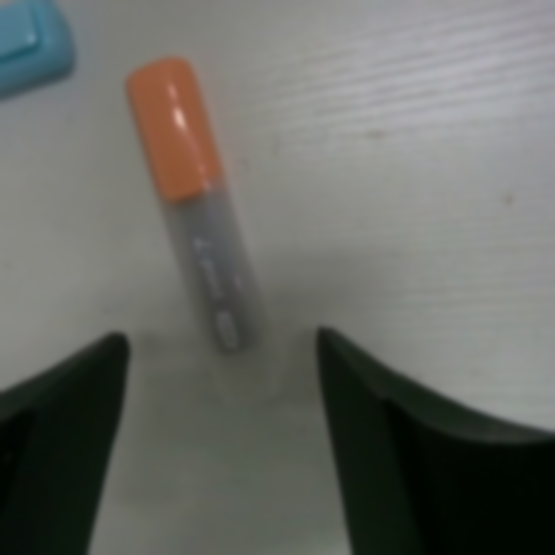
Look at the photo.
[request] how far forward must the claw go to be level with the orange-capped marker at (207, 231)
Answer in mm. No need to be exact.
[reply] 28
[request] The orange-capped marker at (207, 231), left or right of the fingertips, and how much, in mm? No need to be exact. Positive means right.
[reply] -5
